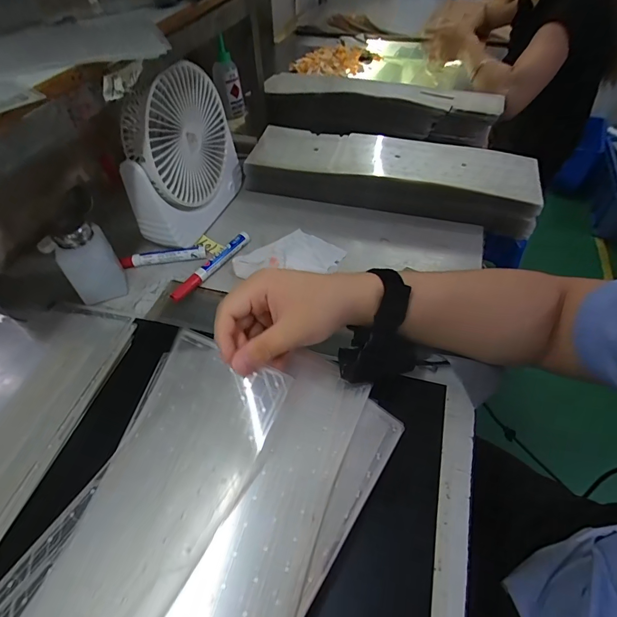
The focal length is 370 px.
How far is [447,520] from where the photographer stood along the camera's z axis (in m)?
0.303

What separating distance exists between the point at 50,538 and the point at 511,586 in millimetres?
450

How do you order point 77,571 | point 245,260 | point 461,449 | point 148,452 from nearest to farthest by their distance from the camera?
point 77,571 → point 148,452 → point 461,449 → point 245,260

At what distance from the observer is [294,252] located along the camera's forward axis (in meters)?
0.505

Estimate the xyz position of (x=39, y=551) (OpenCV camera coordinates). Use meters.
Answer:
(-0.190, 0.171, 0.258)

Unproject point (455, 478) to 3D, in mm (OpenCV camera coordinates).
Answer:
(127, 148, 324)

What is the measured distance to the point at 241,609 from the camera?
235 millimetres

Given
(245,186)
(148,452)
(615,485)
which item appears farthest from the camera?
(615,485)

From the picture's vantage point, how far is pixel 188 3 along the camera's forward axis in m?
0.402

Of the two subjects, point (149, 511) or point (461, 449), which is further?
point (461, 449)

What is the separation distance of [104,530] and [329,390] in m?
0.201

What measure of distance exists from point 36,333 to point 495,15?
1.513m

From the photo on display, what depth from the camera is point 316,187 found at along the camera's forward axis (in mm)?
586

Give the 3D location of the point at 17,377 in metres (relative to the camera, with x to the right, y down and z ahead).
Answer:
(-0.320, 0.076, 0.406)

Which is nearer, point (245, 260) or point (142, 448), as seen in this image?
point (142, 448)

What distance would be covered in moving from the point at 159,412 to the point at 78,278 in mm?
228

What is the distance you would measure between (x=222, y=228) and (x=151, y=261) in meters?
0.118

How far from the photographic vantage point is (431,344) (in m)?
0.380

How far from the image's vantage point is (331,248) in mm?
529

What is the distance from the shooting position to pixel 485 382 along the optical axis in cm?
38.4

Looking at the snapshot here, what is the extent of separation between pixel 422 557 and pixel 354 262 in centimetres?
34.0

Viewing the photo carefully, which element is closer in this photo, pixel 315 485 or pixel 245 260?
pixel 315 485

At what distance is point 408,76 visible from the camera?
3.989 feet
